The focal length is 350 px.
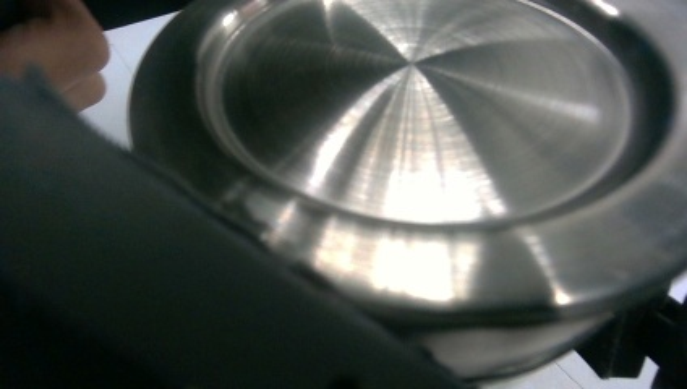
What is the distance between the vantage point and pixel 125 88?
0.312 metres
